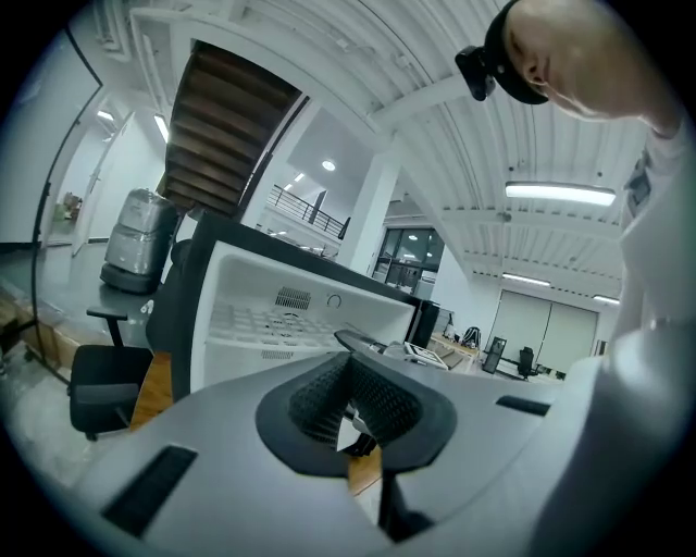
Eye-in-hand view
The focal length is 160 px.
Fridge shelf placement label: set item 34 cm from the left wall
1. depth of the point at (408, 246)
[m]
6.21
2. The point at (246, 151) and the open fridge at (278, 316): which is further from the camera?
point at (246, 151)
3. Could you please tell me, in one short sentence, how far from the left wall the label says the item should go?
The label says the item should go 34 cm from the left wall.
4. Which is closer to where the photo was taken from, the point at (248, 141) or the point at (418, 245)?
point at (248, 141)
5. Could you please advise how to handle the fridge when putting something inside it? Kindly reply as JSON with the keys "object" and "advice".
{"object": "fridge", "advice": "Reach in slowly through the open front, keep clear of the side walls, and set the item down gently on the wire shelf."}
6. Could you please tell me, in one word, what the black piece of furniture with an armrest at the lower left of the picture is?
Chair
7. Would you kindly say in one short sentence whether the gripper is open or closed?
The gripper looks closed, with its fingertips together.
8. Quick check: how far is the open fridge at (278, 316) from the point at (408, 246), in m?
6.51
